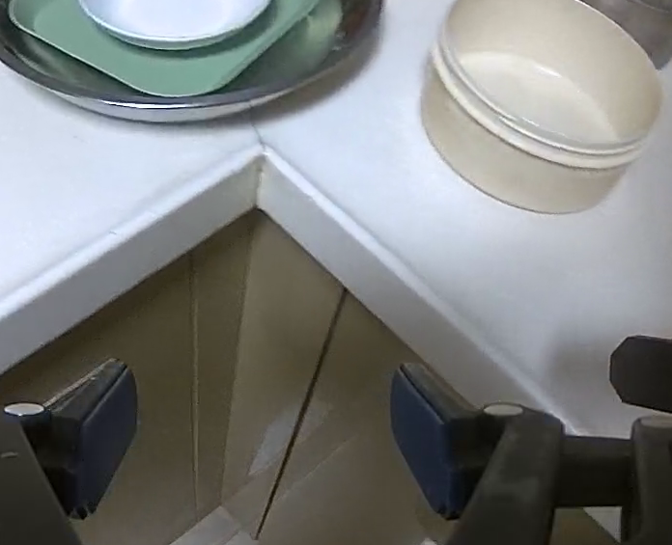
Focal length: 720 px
range to the spot at (277, 78)	0.316 metres
lens-to-spot at (295, 287) distance	0.406 metres
lens-to-spot at (307, 31) distance	0.342 metres
